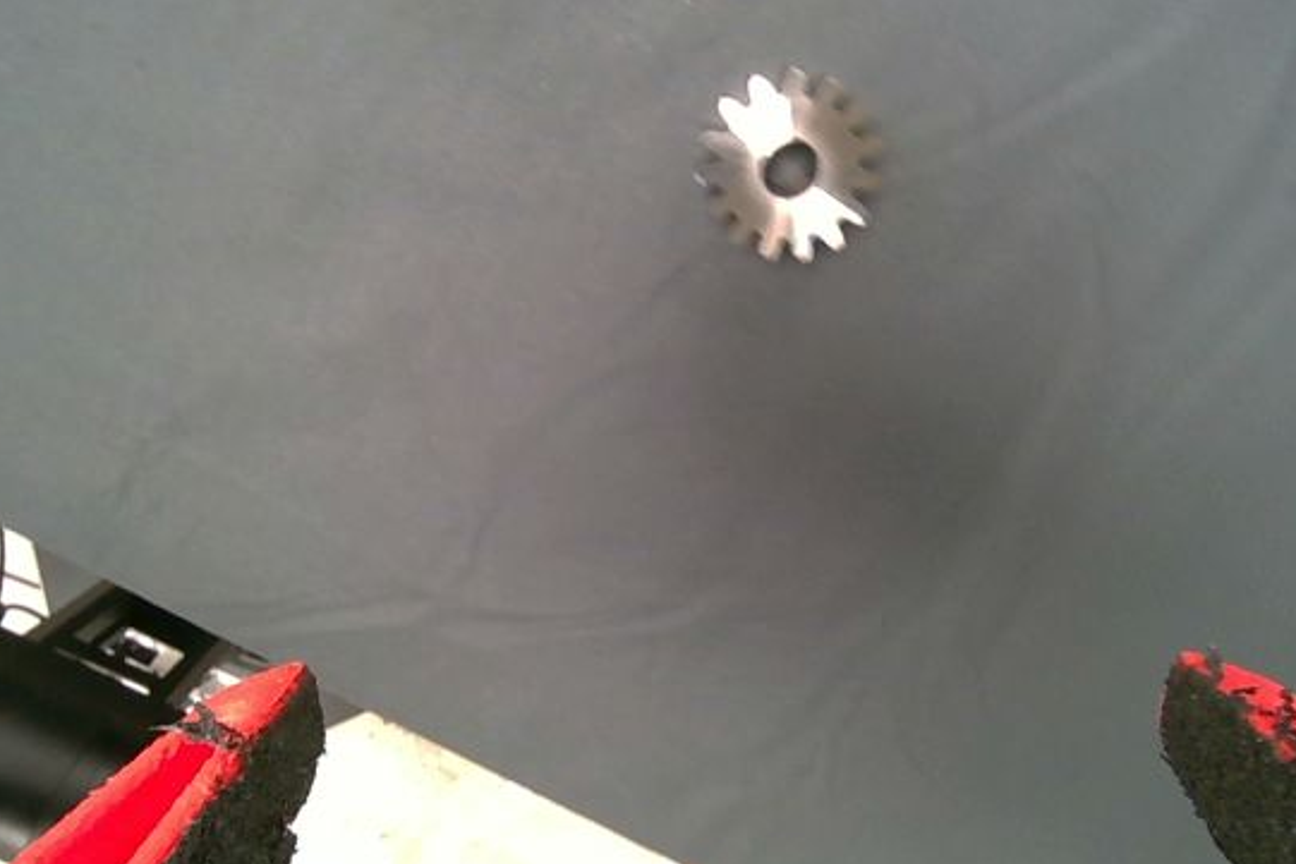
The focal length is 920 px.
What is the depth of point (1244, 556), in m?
0.321
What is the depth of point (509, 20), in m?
0.257
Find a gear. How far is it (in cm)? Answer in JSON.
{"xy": [786, 173], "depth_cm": 25.8}
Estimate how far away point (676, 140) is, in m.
0.269
